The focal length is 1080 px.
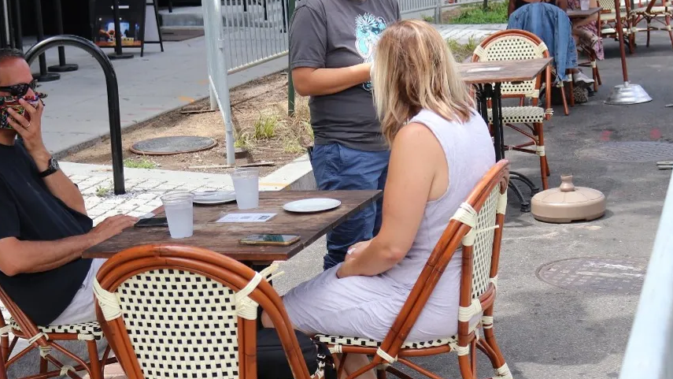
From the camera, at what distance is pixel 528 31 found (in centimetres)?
989

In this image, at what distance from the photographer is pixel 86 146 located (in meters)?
9.22

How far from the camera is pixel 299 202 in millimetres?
4099

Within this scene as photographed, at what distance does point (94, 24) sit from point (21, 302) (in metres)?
11.1

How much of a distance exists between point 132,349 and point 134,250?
354 mm

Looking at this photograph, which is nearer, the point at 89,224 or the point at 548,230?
the point at 89,224

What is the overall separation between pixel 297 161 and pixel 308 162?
163 mm

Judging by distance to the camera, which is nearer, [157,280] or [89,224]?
[157,280]

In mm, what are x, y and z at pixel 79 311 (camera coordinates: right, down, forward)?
(-939, 447, 3938)

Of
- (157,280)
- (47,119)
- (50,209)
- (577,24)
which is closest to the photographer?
(157,280)

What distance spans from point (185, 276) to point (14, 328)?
1.37 m

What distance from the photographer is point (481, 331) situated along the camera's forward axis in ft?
14.5

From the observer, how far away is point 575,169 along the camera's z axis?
8.58m

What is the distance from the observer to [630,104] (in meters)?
11.1

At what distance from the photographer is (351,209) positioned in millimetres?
3988

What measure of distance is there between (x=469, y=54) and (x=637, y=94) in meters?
2.97

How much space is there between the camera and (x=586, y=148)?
30.6 feet

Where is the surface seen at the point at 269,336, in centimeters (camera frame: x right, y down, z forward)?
(-22, 47, 348)

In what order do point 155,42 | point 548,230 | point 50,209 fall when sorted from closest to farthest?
1. point 50,209
2. point 548,230
3. point 155,42

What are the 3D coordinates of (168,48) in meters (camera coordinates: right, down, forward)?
(-2.40, -2.00, 15.40)

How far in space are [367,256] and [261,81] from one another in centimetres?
919

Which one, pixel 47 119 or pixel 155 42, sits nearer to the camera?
pixel 47 119

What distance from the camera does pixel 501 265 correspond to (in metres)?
6.29
